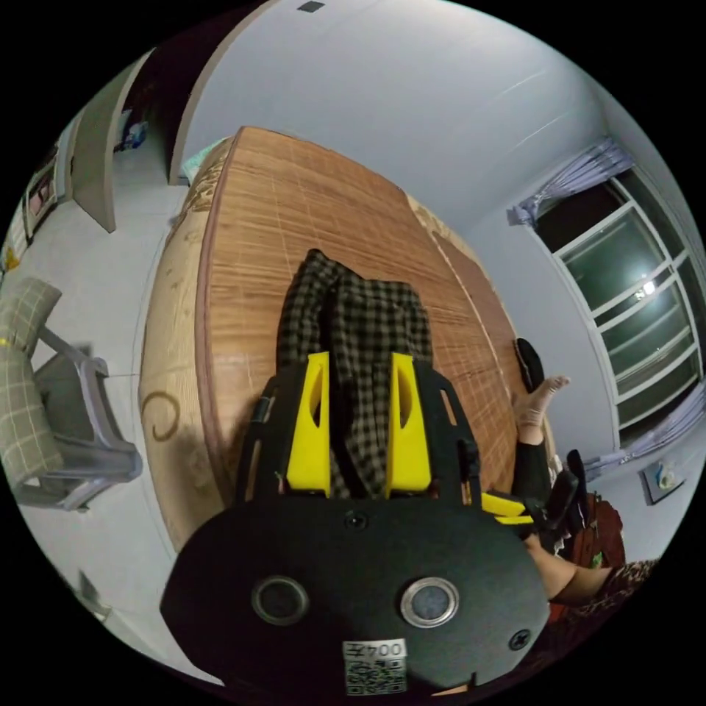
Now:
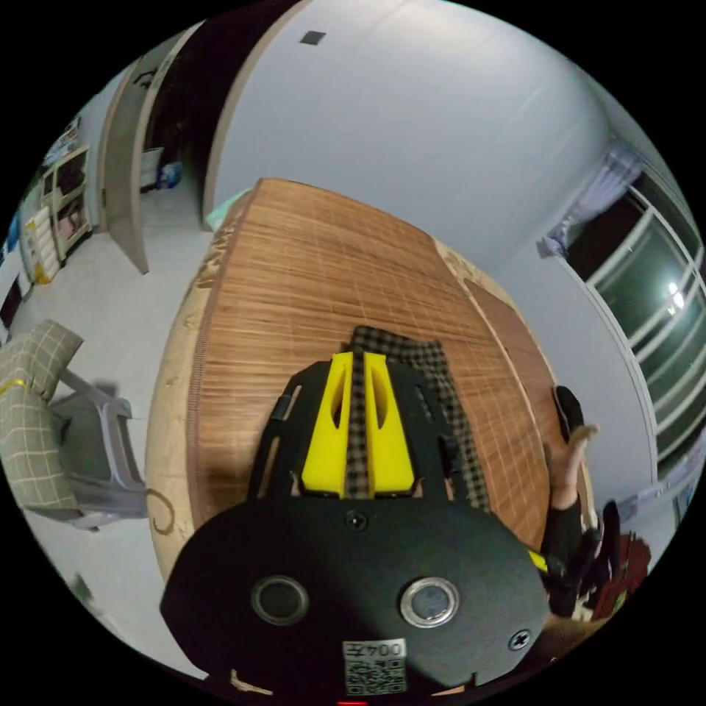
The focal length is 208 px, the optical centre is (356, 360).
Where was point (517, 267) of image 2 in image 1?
[485, 231]
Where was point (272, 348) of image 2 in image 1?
[268, 259]
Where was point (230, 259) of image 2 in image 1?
[222, 190]
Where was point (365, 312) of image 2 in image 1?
[345, 241]
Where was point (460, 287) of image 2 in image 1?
[428, 237]
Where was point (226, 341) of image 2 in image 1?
[226, 251]
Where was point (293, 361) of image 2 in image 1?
[287, 270]
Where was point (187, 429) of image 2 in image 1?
[190, 323]
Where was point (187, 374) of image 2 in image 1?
[188, 277]
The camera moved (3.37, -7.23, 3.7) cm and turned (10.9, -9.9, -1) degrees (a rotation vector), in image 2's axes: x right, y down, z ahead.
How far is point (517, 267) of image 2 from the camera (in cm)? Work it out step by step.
Match in image 1: (485, 231)
Lens distortion: too large to triangulate
Depth ≈ 166.4 cm
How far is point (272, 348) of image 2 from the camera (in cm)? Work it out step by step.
Match in image 1: (268, 259)
Lens distortion: too large to triangulate
Depth ≈ 24.5 cm
